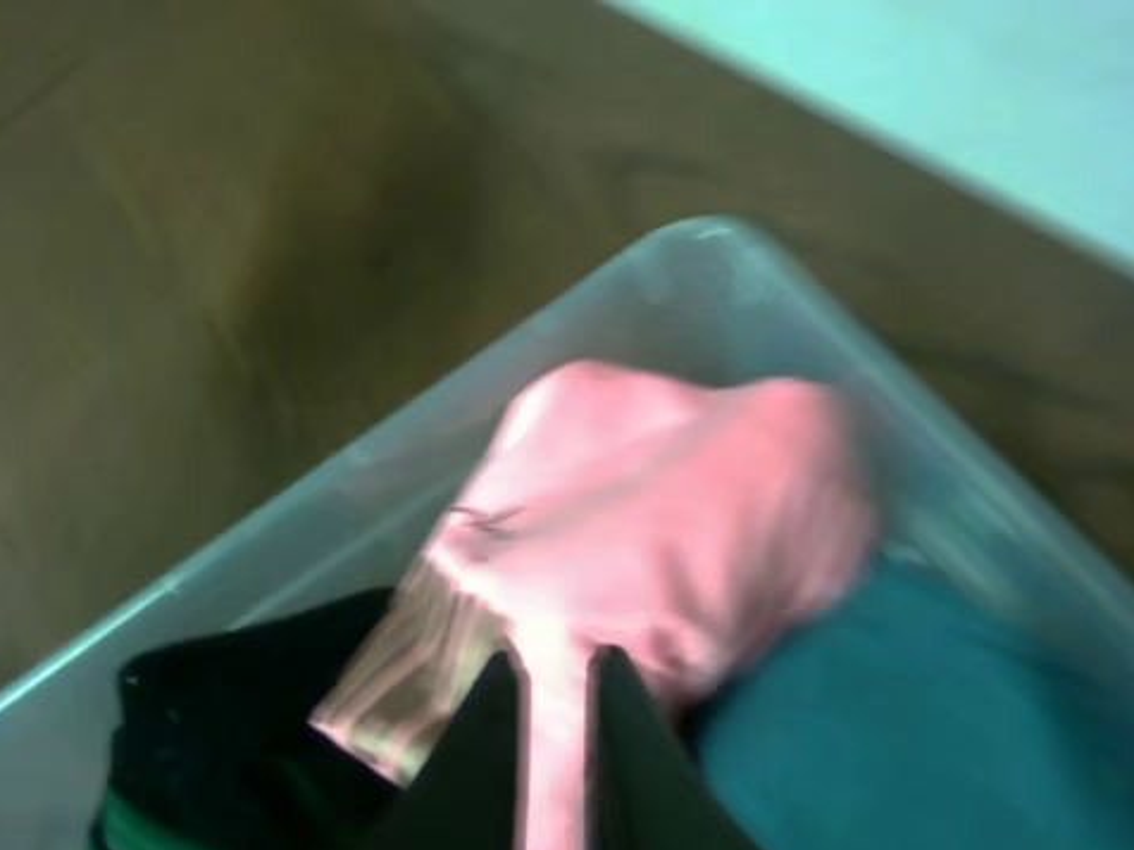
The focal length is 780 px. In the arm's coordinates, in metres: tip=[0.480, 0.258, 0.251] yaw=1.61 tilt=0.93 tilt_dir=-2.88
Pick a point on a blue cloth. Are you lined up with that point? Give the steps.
Blue cloth: pixel (916, 739)
Where the gripper would land if lowered straight down: (743, 785)
Error right in the picture ≈ 0.056 m
Error up in the picture ≈ 0.007 m
Picture right, in the arm's axes = (cos(yaw), sin(yaw)) = (cos(1.61), sin(1.61)) = (-0.039, 0.999)
Picture up, in the arm's axes = (-sin(yaw), cos(yaw)) = (-0.999, -0.039)
Move = error right × picture right + error up × picture up = 0.056 × (-0.039, 0.999) + 0.007 × (-0.999, -0.039) = (-0.009, 0.056) m
New position = tip + move = (0.480, 0.258) + (-0.009, 0.056) = (0.471, 0.314) m
Length of the move = √((-0.009)² + 0.056²) = 0.057 m
Lined up (within 0.02 m)? 0.057 ≥ 0.02, so no
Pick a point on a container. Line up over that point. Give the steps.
Container: pixel (699, 308)
Where the gripper would land if lowered straight down: (743, 785)
Error right in the picture ≈ 0.010 m, after correcting for the viewing angle (in raw pixels, the point is left of the landing spot)
Error up in the picture ≈ 0.156 m
Picture right, in the arm's axes = (cos(yaw), sin(yaw)) = (cos(1.61), sin(1.61)) = (-0.039, 0.999)
Picture up, in the arm's axes = (-sin(yaw), cos(yaw)) = (-0.999, -0.039)
Move = error right × picture right + error up × picture up = 0.010 × (-0.039, 0.999) + 0.156 × (-0.999, -0.039) = (-0.156, 0.004) m
New position = tip + move = (0.480, 0.258) + (-0.156, 0.004) = (0.324, 0.262) m
Length of the move = √((-0.156)² + 0.004²) = 0.156 m
Already lined up (within 0.02 m)? 0.156 ≥ 0.02, so no
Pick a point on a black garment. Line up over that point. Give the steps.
Black garment: pixel (227, 772)
Where the gripper would land if lowered straight down: (743, 785)
Error right in the picture ≈ -0.149 m
Error up in the picture ≈ 0.000 m
Picture right, in the arm's axes = (cos(yaw), sin(yaw)) = (cos(1.61), sin(1.61)) = (-0.039, 0.999)
Picture up, in the arm's axes = (-sin(yaw), cos(yaw)) = (-0.999, -0.039)
Move = error right × picture right + error up × picture up = -0.149 × (-0.039, 0.999) + 0.000 × (-0.999, -0.039) = (0.006, -0.149) m
New position = tip + move = (0.480, 0.258) + (0.006, -0.149) = (0.486, 0.109) m
Length of the move = √(0.006² + (-0.149)²) = 0.149 m
Already lined up (within 0.02 m)? 0.149 ≥ 0.02, so no
